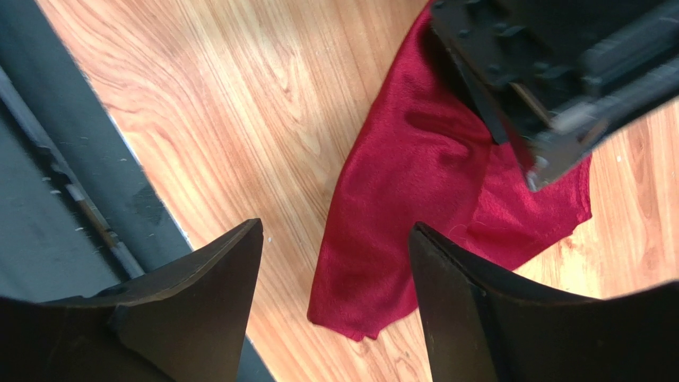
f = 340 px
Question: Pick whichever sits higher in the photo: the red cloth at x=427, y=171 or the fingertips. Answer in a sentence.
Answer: The red cloth at x=427, y=171 is higher in the photo.

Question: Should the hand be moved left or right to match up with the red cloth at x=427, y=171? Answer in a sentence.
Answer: Relative to the end effector, the red cloth falls on the right.

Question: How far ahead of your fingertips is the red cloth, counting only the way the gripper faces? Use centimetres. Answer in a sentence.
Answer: The fingertips would draw even with the red cloth after a forward move of 4.7 cm.

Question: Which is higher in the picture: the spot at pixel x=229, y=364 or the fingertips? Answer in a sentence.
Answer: In the picture, the fingertips appear higher than the spot at pixel x=229, y=364.

